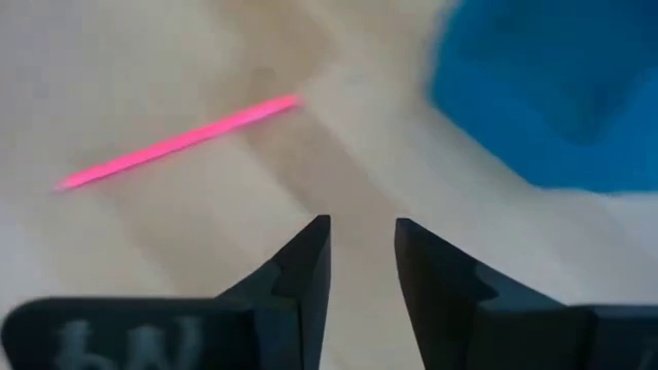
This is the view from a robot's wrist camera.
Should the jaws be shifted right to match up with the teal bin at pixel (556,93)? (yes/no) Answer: Yes
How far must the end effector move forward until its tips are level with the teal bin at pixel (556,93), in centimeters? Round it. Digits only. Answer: 14
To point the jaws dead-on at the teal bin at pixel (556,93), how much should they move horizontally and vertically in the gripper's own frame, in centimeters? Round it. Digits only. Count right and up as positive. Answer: (14, 4)
